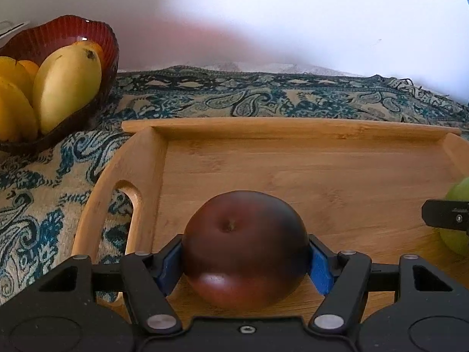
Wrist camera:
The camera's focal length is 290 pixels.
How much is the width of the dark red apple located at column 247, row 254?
About 59 millimeters, judging by the image.

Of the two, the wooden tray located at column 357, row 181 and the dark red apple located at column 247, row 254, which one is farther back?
Farther: the wooden tray

